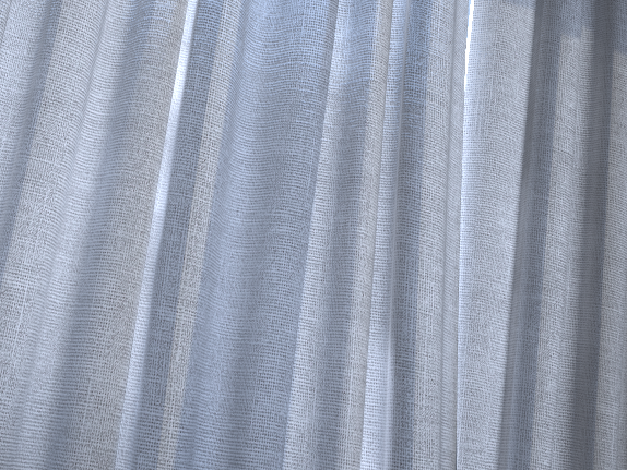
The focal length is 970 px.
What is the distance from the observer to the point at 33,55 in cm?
123

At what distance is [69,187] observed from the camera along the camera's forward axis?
48.3 inches

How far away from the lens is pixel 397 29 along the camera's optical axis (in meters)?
1.51

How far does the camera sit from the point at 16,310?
114cm

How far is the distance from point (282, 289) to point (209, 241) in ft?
0.38

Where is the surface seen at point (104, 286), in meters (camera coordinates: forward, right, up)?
(1.19, -0.26, -0.06)

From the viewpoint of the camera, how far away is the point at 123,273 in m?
1.20

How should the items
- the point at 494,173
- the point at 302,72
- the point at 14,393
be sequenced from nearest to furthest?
the point at 14,393 → the point at 302,72 → the point at 494,173

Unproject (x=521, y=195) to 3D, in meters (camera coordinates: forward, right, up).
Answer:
(1.57, 0.33, 0.06)

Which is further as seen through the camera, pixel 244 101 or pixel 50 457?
pixel 244 101

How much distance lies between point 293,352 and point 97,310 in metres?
0.26

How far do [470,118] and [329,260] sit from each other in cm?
38

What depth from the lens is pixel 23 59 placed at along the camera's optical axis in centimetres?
123

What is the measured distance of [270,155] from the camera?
4.40 ft

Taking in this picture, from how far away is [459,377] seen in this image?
4.80 feet

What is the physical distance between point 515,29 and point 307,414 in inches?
28.9

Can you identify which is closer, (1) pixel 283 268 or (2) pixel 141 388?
(2) pixel 141 388

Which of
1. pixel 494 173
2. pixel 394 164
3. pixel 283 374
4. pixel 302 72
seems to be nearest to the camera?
pixel 283 374

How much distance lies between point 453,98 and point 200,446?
2.18ft

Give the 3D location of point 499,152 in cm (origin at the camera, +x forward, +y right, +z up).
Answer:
(156, 29, 13)

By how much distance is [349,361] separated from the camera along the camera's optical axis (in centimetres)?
129

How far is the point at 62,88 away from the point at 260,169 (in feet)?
0.98

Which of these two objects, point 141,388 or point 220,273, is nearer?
point 141,388
